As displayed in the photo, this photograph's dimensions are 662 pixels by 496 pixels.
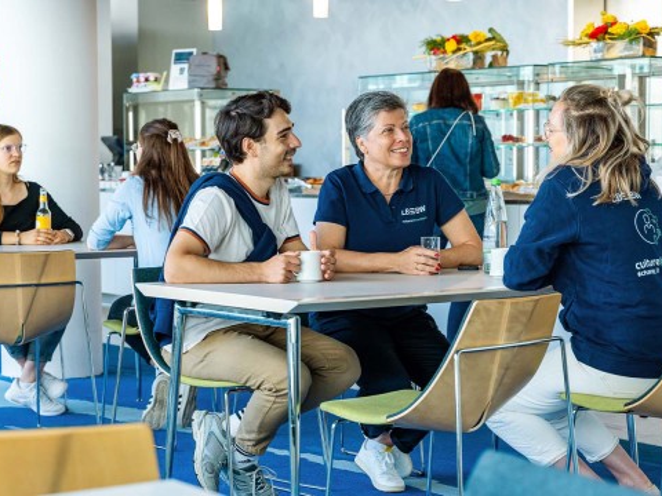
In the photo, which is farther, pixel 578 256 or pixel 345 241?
pixel 345 241

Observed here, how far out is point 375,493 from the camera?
4.20m

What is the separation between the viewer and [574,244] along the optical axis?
3473 mm

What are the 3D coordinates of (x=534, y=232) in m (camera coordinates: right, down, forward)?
(0.54, -0.04, 3.46)

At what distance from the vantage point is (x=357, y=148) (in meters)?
4.23

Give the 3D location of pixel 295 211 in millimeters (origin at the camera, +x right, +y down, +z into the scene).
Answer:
(-205, -213, 7634)

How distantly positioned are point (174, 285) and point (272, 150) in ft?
1.83

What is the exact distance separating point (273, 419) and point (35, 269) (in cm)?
164

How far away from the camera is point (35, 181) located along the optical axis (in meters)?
6.62

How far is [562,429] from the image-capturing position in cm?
378

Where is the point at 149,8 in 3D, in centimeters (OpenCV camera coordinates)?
(-169, -223, 1221)

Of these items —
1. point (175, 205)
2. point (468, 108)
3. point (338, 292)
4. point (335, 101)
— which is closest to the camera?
point (338, 292)

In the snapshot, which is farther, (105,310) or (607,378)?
(105,310)

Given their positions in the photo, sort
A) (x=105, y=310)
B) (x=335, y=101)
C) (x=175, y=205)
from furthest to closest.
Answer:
(x=335, y=101), (x=105, y=310), (x=175, y=205)

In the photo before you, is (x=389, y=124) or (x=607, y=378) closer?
(x=607, y=378)

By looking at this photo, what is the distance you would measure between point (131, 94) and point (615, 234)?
6603mm

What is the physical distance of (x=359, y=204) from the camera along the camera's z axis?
164 inches

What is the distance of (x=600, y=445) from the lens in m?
3.69

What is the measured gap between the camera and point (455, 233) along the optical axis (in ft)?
14.1

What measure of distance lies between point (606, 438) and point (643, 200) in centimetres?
71

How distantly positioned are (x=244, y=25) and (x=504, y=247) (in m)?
8.29

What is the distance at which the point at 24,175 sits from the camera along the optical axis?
21.7ft

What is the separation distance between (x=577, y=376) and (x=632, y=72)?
138 inches
